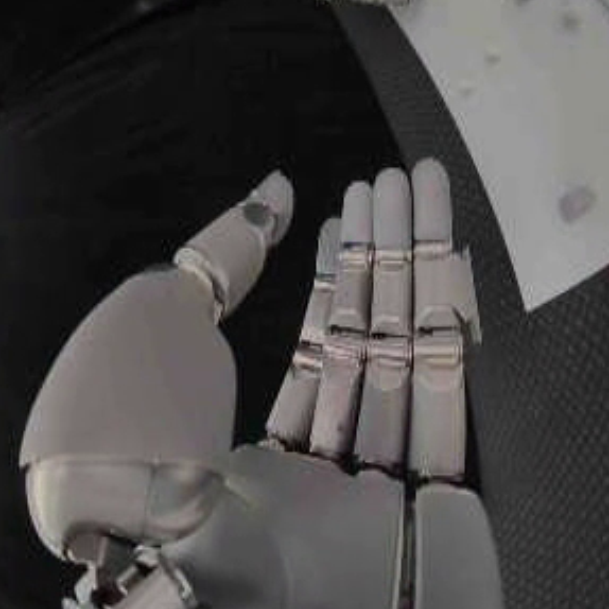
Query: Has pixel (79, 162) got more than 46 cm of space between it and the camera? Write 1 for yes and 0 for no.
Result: 1
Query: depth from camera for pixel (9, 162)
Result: around 88.4 cm
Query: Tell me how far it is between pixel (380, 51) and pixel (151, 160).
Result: around 79.6 cm
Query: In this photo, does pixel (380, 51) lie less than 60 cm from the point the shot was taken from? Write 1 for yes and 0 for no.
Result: 1
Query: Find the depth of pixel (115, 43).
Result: around 113.4 cm
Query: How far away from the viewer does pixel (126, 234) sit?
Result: around 74.9 cm
